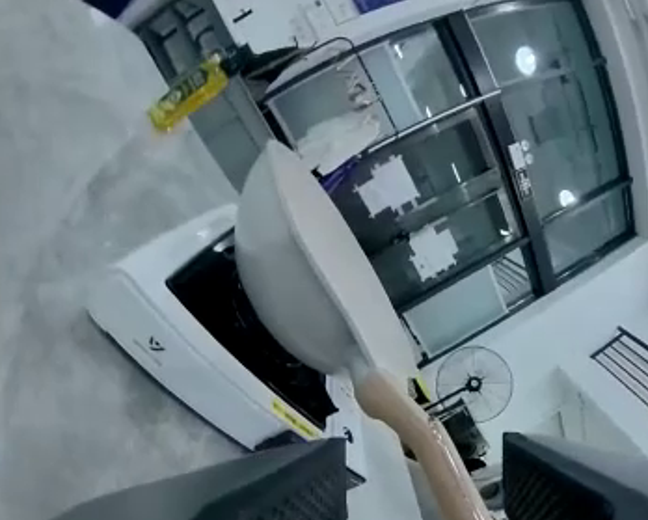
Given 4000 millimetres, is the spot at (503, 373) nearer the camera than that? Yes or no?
Yes.
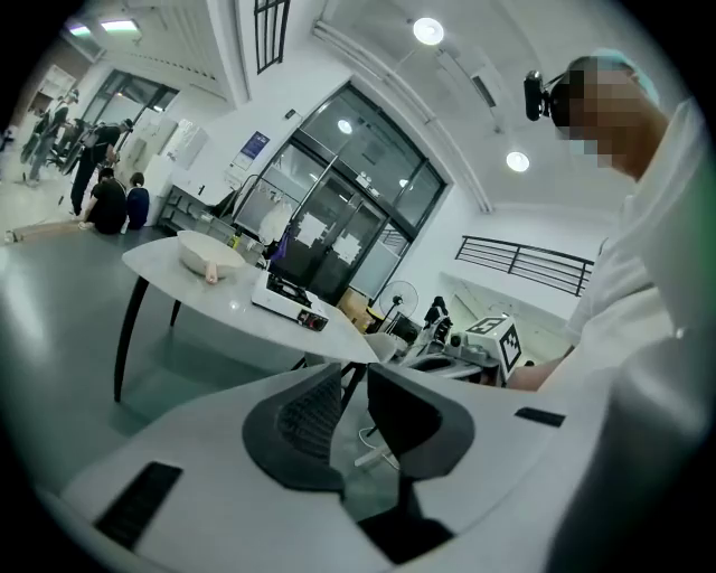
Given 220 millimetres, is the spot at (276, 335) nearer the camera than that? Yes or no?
No.
